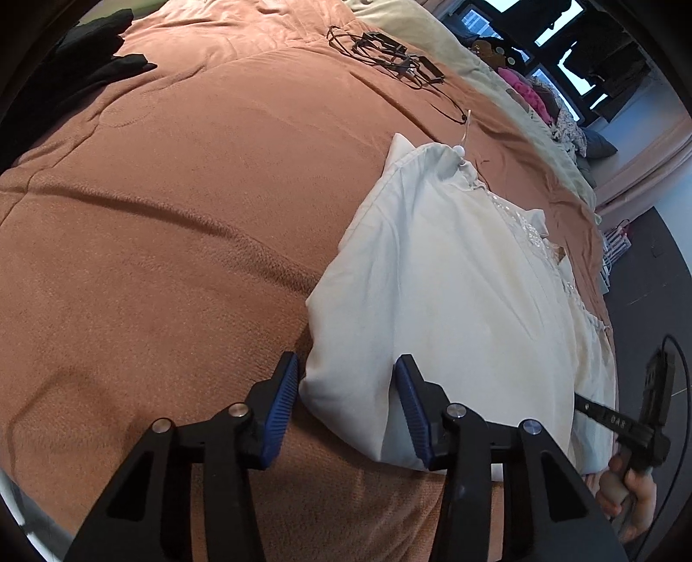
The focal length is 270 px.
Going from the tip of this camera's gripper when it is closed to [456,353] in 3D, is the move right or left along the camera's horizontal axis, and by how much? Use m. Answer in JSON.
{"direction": "right", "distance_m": 0.070}

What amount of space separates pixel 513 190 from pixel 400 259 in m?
0.479

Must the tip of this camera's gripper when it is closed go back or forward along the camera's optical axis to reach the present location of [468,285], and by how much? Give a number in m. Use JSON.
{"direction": "forward", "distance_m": 0.050}

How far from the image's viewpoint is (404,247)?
0.538 ft

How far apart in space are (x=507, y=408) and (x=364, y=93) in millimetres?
414

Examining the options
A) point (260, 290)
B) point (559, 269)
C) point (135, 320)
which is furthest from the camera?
point (559, 269)

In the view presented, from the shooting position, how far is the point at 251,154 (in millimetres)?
159

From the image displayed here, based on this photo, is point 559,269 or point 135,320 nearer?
point 135,320

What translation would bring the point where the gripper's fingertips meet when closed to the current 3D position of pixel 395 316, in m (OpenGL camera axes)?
(0.028, 0.023, -0.010)

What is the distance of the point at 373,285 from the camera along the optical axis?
11.7cm

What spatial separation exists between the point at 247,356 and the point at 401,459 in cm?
8.7

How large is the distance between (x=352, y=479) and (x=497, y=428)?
0.253ft

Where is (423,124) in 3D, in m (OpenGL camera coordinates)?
(0.124, 0.264, -0.338)

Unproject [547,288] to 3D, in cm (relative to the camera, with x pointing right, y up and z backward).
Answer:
(27.7, 0.8, -28.4)

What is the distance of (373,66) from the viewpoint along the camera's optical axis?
404mm

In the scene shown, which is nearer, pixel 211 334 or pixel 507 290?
pixel 211 334

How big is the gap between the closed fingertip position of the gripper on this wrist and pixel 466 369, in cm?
8.0

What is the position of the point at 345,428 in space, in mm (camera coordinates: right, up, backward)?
(1, -53, -96)

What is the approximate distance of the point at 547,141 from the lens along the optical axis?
2.421 feet

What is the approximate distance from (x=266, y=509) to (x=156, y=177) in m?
0.185

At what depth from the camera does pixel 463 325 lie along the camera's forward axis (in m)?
0.162

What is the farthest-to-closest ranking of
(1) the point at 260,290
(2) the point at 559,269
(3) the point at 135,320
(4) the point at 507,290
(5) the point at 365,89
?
1. (2) the point at 559,269
2. (5) the point at 365,89
3. (4) the point at 507,290
4. (1) the point at 260,290
5. (3) the point at 135,320

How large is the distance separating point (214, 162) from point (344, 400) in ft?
0.522

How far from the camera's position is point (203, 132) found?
0.485ft

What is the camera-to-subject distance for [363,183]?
0.659 feet

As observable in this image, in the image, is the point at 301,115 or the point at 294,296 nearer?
the point at 294,296

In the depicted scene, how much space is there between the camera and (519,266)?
0.236 metres
